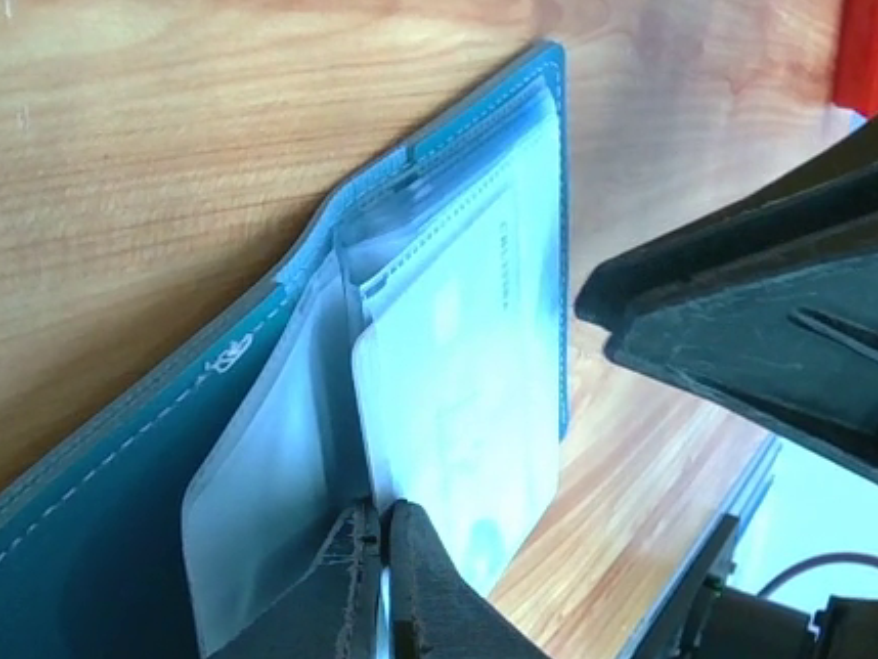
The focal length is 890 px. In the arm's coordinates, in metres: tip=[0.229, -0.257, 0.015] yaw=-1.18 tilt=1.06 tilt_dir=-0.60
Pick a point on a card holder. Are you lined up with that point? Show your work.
Card holder: pixel (103, 539)
Going straight down, the gripper lands at: (323, 498)
Error right in the image ≈ -0.053 m
Error up in the image ≈ 0.019 m (measured parallel to the ground, though from here the point appears below the landing spot)
Image right, in the arm's axes = (cos(yaw), sin(yaw)) = (cos(-1.18), sin(-1.18)) = (0.381, -0.925)
Image up, in the arm's axes = (-sin(yaw), cos(yaw)) = (0.925, 0.381)
Move = error right × image right + error up × image up = -0.053 × (0.381, -0.925) + 0.019 × (0.925, 0.381) = (-0.003, 0.056) m
New position = tip + move = (0.229, -0.257) + (-0.003, 0.056) = (0.226, -0.201) m
Length of the move = √((-0.003)² + 0.056²) = 0.056 m
Lined up (within 0.02 m)? 0.056 ≥ 0.02, so no
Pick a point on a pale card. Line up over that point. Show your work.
Pale card: pixel (465, 396)
Going straight down, the gripper lands at: (323, 498)
Error right in the image ≈ 0.023 m
Error up in the image ≈ 0.016 m
Image right, in the arm's axes = (cos(yaw), sin(yaw)) = (cos(-1.18), sin(-1.18)) = (0.381, -0.925)
Image up, in the arm's axes = (-sin(yaw), cos(yaw)) = (0.925, 0.381)
Move = error right × image right + error up × image up = 0.023 × (0.381, -0.925) + 0.016 × (0.925, 0.381) = (0.024, -0.015) m
New position = tip + move = (0.229, -0.257) + (0.024, -0.015) = (0.253, -0.272) m
Length of the move = √(0.024² + (-0.015)²) = 0.028 m
Lined up before moving (within 0.02 m)? 0.028 ≥ 0.02, so no
